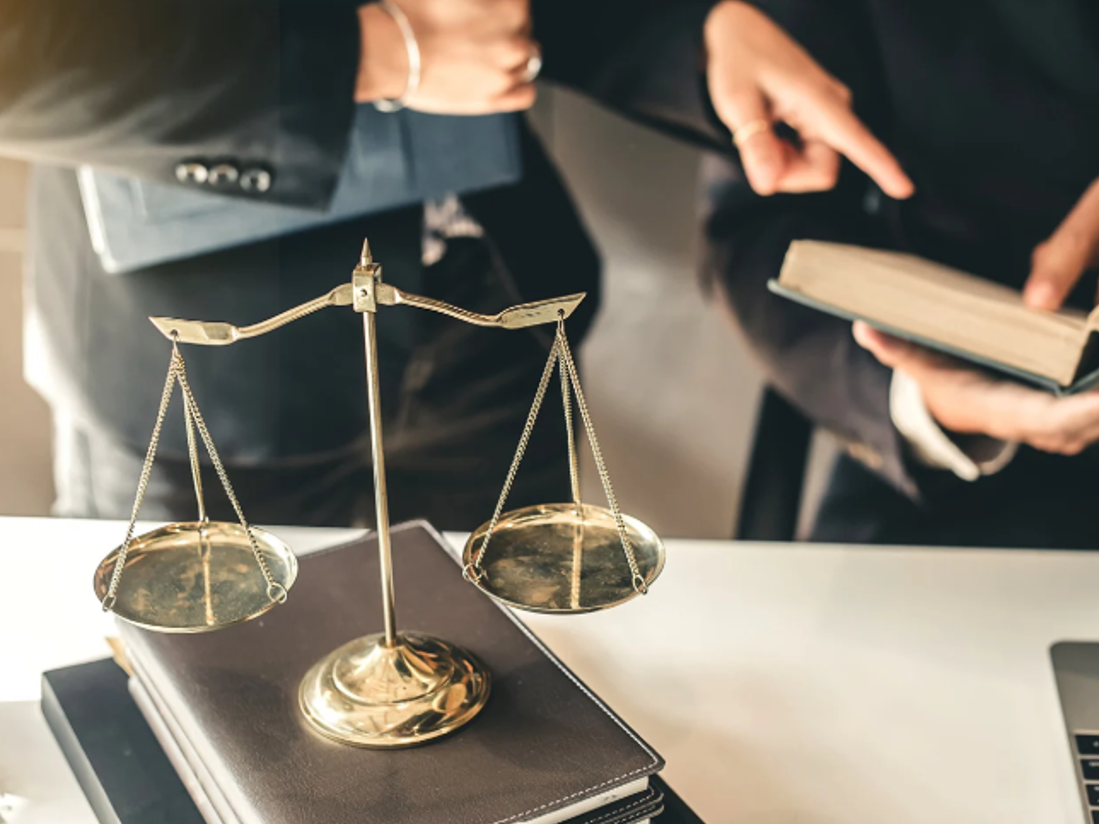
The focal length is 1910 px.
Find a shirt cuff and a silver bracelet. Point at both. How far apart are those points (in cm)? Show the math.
Shirt cuff: at (939, 441), depth ≈ 106.9 cm
Silver bracelet: at (408, 53), depth ≈ 99.7 cm
Offset across the image ≈ 35.5 cm
Depth offset = 106.9 − 99.7 = 7.2 cm
Total distance = √(offset across the image² + depth offset²) = √(35.5² + 7.2²) = 36.2 cm
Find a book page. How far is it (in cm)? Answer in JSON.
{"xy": [936, 306], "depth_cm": 97.8}
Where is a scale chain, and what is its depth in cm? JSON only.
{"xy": [569, 423], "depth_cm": 78.0}
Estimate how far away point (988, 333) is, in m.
0.98
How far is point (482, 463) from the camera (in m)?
1.10
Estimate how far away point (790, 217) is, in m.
1.03
